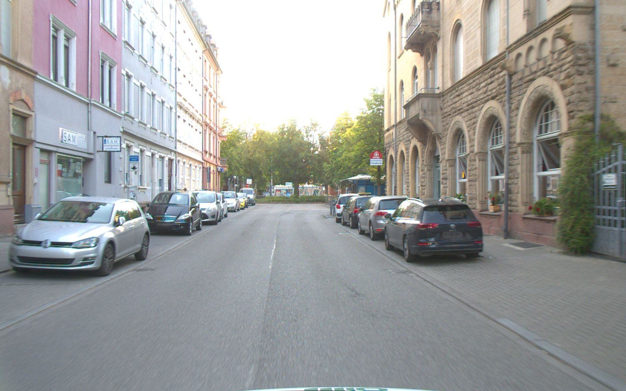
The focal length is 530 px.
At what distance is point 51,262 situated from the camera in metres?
9.59

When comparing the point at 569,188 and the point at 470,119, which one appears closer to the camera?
the point at 569,188

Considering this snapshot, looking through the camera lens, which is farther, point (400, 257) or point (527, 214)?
point (527, 214)

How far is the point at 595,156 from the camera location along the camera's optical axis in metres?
11.7

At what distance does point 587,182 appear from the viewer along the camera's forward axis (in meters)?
11.6

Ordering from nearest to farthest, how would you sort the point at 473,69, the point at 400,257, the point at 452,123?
the point at 400,257 → the point at 473,69 → the point at 452,123

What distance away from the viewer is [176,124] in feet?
131

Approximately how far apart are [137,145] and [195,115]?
20216 mm

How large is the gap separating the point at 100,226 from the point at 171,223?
885cm

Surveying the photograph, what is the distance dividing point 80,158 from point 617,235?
62.8 feet

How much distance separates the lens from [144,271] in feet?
36.9

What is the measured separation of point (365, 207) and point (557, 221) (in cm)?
850

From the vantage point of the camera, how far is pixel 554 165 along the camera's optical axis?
14.8 metres

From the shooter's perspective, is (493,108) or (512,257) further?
(493,108)

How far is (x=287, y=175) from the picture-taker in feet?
262

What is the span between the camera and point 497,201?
1706 cm

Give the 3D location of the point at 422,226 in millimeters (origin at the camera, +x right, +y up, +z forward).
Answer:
(2372, -738, 11960)

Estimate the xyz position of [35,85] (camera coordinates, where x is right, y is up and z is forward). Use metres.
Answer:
(-9.36, 3.37, 17.46)

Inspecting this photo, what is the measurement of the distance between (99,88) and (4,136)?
316 inches

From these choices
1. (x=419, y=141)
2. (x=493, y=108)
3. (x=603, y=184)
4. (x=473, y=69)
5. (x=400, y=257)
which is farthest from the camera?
(x=419, y=141)

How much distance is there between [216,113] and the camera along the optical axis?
63.5 m

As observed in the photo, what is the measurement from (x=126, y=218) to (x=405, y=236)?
6558 millimetres

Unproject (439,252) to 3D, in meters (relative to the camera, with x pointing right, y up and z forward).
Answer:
(2.75, -1.29, 11.93)
